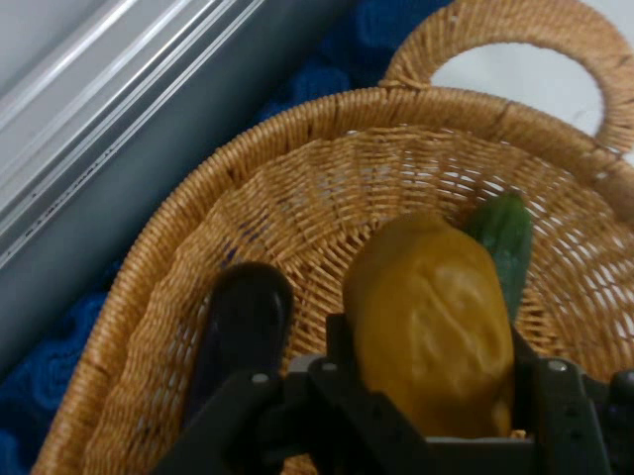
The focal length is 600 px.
> Find a cucumber. Give the pixel, then the depth in mm. (Use "None" if it's out of view.)
<505, 237>, 272 mm
> Do you have the basket in sight?
Yes
> Quick one: depth of the fruit located at <431, 326>? (Use "None" if it's out of view.)
147 mm
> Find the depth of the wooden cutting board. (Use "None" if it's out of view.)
None
> Estimate how far from the lens the eggplant is. (Use "None" if it's out of view.)
247 mm
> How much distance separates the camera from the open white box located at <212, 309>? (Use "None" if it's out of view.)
None
